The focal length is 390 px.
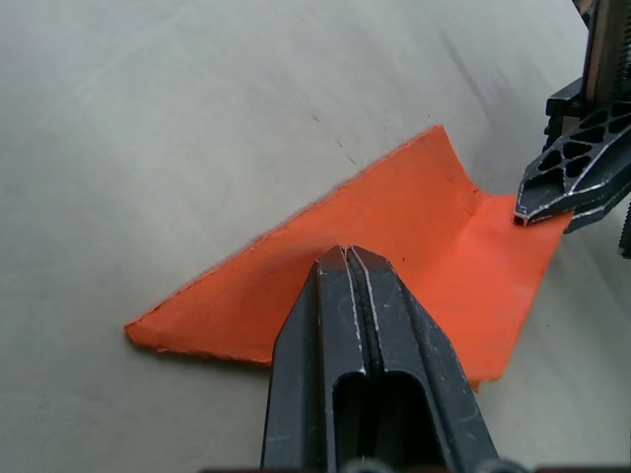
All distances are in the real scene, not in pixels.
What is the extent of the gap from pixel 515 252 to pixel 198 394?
0.113 metres

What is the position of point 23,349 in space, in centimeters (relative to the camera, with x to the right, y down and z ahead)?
(-5.2, 2.1, 6.8)

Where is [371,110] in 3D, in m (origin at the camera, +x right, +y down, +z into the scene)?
(0.020, -0.045, 0.145)

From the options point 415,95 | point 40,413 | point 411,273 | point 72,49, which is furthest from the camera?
point 415,95

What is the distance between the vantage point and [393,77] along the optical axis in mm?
162

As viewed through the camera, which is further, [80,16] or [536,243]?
[536,243]

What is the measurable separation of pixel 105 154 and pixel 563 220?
0.490 ft

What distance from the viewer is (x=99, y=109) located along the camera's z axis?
3.48 inches

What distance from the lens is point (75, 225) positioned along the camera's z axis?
3.08 inches

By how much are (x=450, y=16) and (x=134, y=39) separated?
0.611 ft

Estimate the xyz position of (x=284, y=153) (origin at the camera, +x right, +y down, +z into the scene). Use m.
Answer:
(-0.010, -0.023, 0.115)

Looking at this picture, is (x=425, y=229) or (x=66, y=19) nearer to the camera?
(x=66, y=19)

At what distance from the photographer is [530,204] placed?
0.147 metres

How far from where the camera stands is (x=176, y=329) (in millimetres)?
81

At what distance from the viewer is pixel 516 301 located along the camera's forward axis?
12.3 cm

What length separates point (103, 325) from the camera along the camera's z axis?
0.247 ft

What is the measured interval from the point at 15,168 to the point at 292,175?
0.064 metres

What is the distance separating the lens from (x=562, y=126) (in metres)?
0.175

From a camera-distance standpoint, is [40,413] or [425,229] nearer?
[40,413]

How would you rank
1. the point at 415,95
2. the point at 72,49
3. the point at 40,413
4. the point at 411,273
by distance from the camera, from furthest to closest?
the point at 415,95 > the point at 411,273 > the point at 72,49 > the point at 40,413

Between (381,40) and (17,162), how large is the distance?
5.61 inches

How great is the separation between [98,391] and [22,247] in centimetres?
3.0

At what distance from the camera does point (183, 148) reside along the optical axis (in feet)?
0.317
